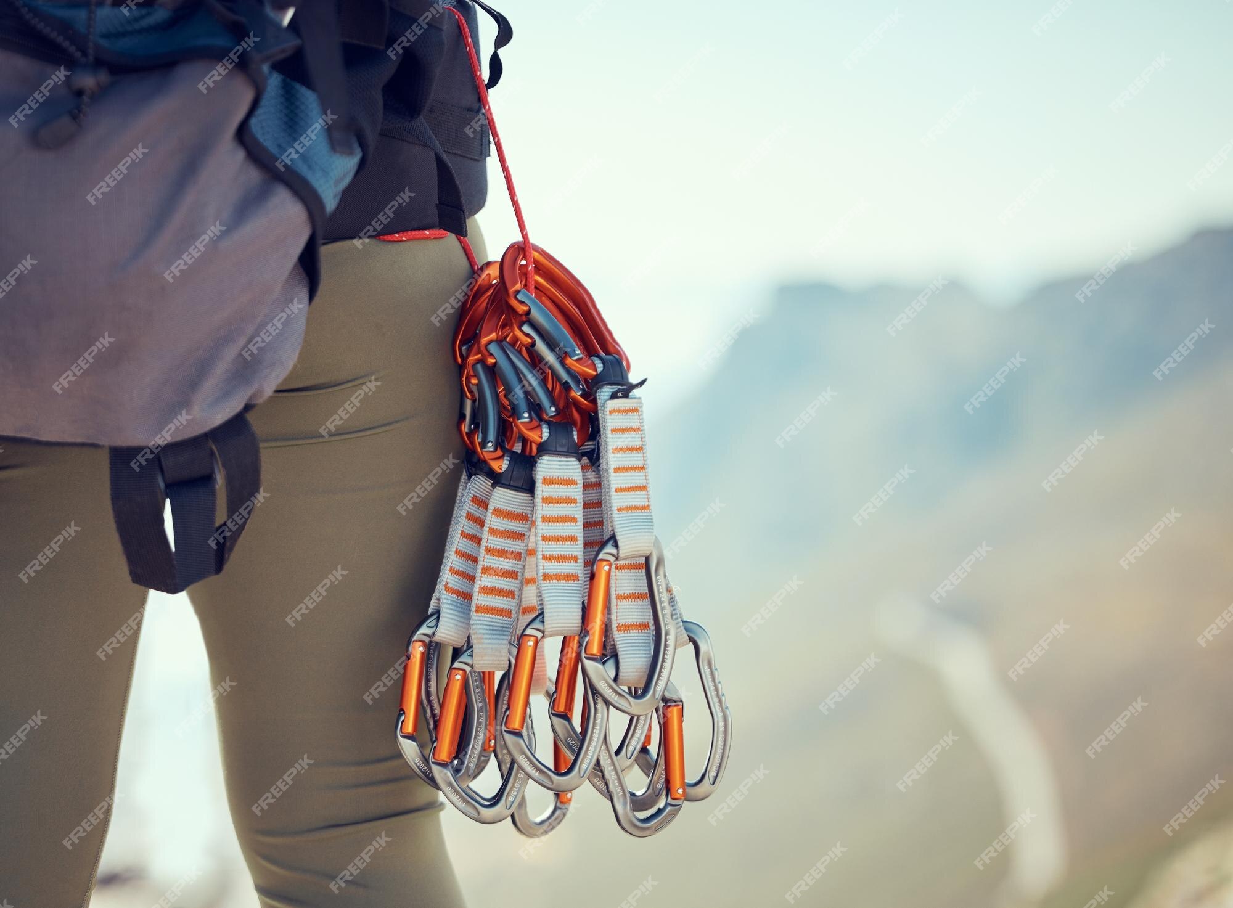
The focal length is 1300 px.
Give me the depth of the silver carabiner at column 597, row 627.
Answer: 72.2 cm
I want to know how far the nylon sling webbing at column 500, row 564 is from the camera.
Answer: 74.9 cm
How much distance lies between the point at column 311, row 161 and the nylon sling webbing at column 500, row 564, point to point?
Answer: 25.7 cm
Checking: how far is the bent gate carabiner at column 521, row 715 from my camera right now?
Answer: 73.9 cm
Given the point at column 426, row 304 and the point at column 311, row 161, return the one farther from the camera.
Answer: The point at column 426, row 304
